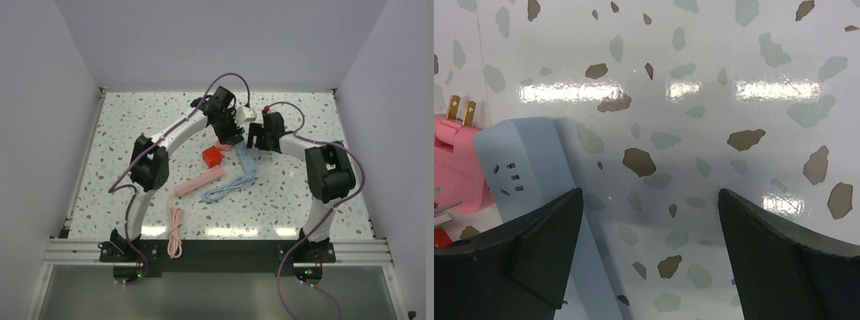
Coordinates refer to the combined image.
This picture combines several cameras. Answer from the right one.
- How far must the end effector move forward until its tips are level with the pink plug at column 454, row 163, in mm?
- Roughly 25mm.
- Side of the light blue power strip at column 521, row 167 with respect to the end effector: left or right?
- Left.
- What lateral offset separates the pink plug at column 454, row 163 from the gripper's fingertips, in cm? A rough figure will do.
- 13cm to the left.
